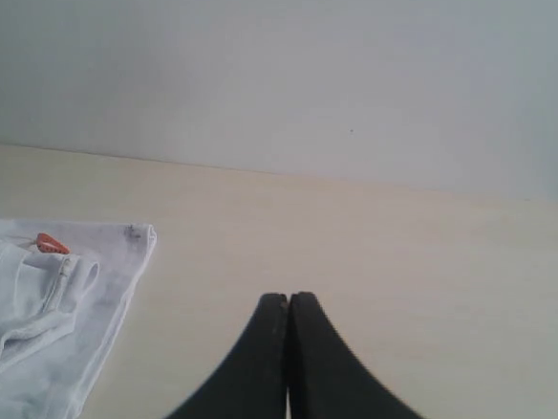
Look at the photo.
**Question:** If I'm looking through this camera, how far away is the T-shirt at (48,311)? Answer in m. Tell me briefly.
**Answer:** In camera coordinates, the T-shirt at (48,311) has a depth of 0.391m.

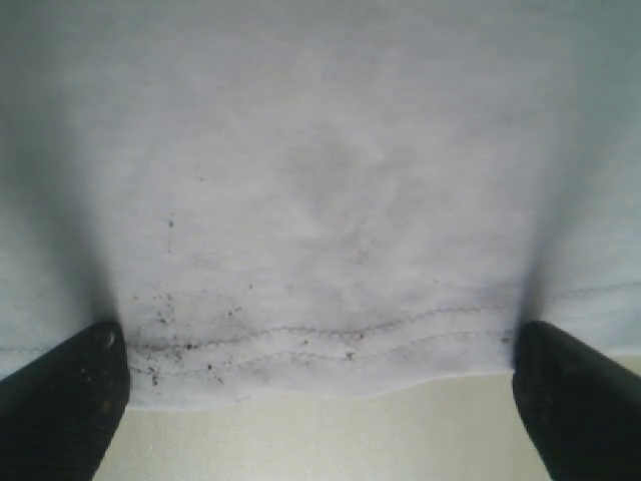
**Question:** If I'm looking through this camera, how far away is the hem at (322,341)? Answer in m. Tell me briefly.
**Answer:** In camera coordinates, the hem at (322,341) has a depth of 0.120m.

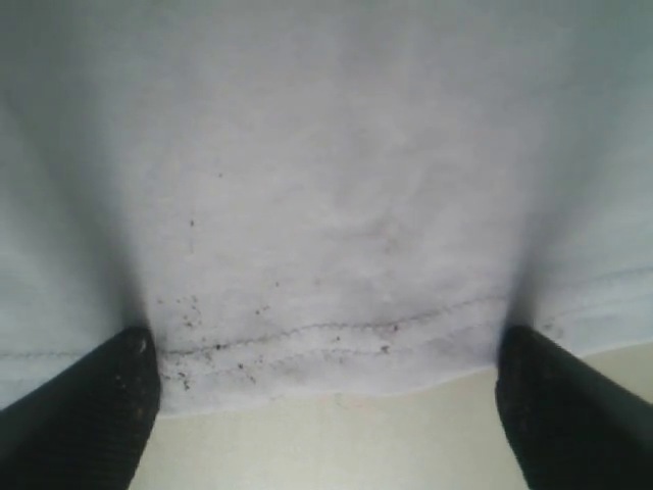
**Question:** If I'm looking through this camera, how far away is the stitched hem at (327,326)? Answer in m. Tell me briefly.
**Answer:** In camera coordinates, the stitched hem at (327,326) has a depth of 0.116m.

